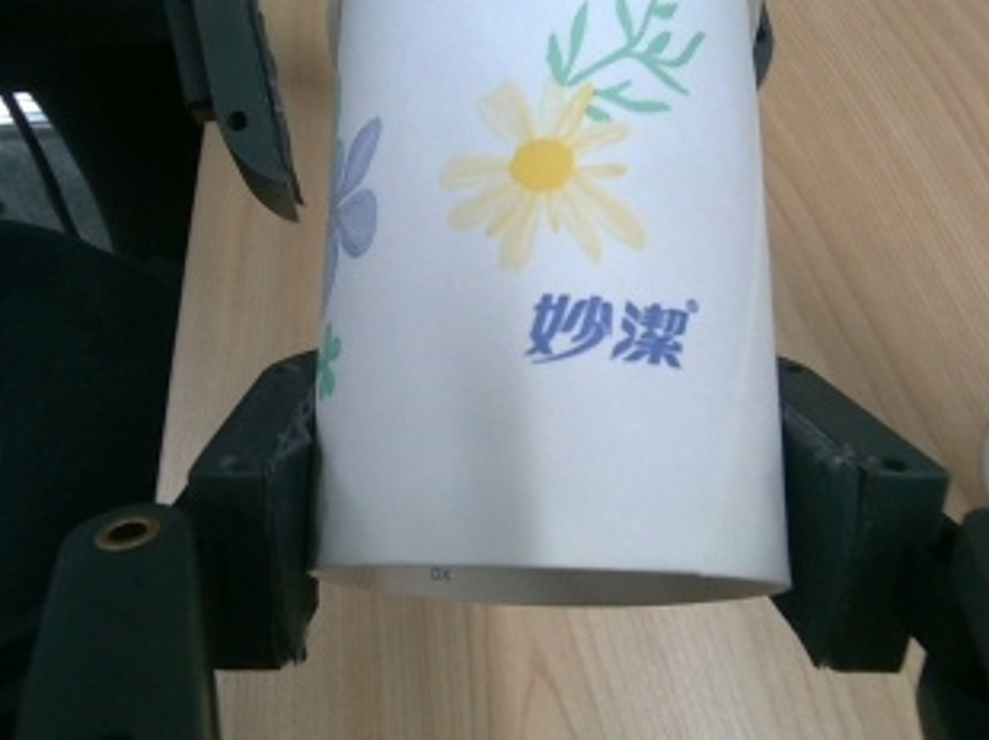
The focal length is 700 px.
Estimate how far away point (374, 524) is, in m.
0.069
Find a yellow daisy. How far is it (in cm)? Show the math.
Pixel: (531, 186)
Edges: (441, 181), (622, 166)
Size in the image = √((622 − 441)² + (181 − 166)²) = 182 px
Real size ≈ 1.8 cm
Distance = focal length × real size / size in the image = 700 × 1.8 / 182 = 6.9 cm
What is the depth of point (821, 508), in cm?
7.4
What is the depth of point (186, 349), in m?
0.224
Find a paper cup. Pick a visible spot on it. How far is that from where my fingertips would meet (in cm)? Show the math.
Where the fingertips would meet: at (522, 397), depth ≈ 11.2 cm
Paper cup: at (550, 393), depth ≈ 6.5 cm
Ahead = object depth − fingertip depth = 6.5 − 11.2 = -4.7 cm
Right of the fingertips ≈ -0.1 cm
Down from the fingertips ≈ -0.3 cm
Distance = √(ahead² + right² + down²) = √((-4.7)² + (-0.1)² + (-0.3)²) = 4.7 cm
